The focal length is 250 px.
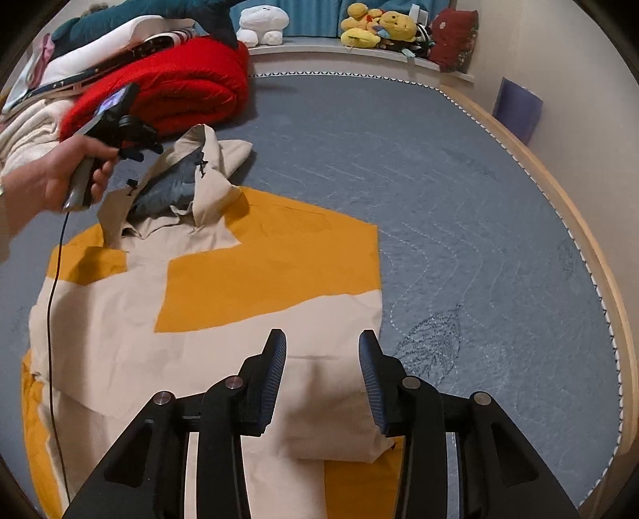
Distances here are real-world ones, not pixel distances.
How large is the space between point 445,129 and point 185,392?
0.82 metres

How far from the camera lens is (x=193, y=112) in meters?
0.44

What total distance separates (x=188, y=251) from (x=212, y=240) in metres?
0.04

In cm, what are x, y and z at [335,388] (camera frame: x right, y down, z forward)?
(1.3, 10.4, 20.2)

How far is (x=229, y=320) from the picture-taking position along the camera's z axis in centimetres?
23.4

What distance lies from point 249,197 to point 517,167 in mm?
722

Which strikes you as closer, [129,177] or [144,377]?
[144,377]

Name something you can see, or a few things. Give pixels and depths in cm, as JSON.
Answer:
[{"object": "blue-grey quilted bed", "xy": [459, 207], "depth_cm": 37.5}, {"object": "raised hood", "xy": [199, 159], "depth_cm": 30.8}]

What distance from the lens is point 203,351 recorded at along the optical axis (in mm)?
226

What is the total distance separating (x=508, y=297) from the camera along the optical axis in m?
0.28

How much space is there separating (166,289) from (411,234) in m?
0.33

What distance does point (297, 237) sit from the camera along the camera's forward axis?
0.996 feet

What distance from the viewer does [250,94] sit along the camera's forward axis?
63.8 centimetres

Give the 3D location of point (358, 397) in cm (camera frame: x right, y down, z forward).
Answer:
(3.3, 11.0, 19.3)

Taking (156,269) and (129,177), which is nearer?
(156,269)

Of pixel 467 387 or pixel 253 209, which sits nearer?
pixel 467 387

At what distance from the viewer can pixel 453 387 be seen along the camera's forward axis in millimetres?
224

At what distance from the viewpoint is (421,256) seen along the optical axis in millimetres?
314
